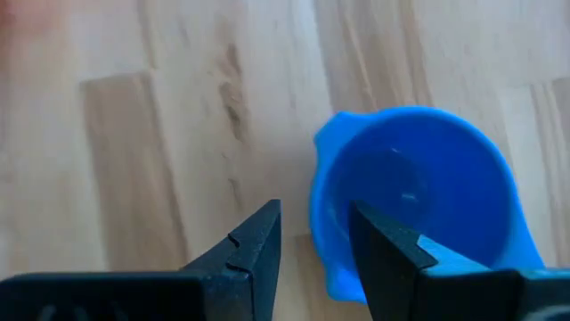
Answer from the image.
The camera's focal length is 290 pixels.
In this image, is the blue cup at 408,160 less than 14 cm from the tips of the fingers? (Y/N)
Y.
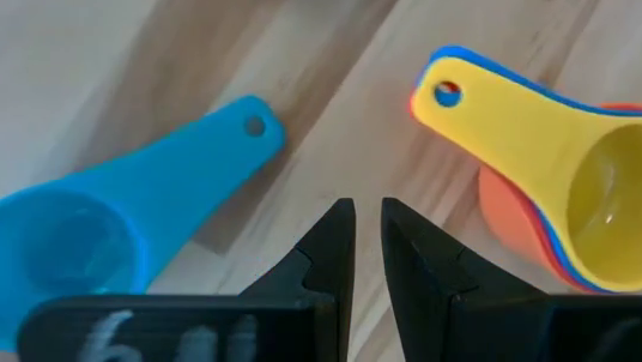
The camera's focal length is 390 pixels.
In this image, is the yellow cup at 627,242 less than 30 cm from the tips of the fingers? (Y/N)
Y.
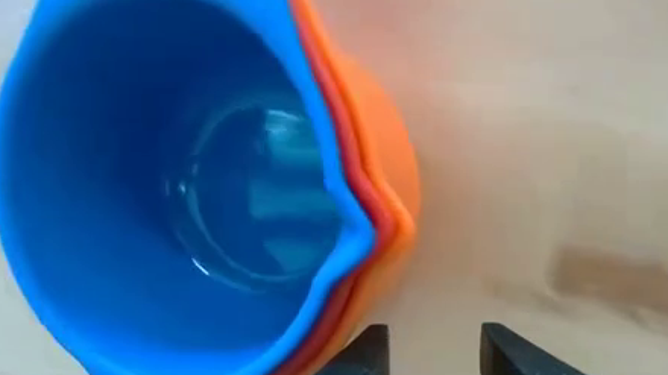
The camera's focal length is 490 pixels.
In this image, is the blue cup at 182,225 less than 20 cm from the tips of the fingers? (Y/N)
Y.
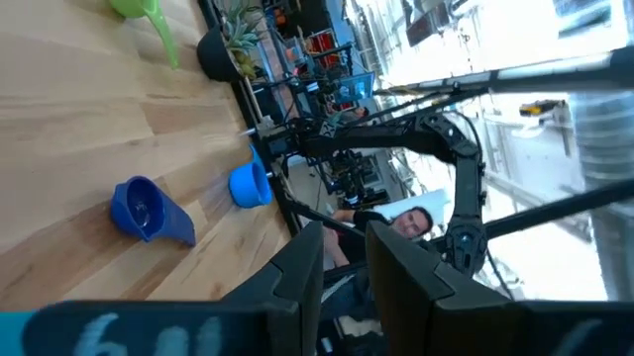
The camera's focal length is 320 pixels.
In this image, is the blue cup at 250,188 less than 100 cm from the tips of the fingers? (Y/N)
Y.
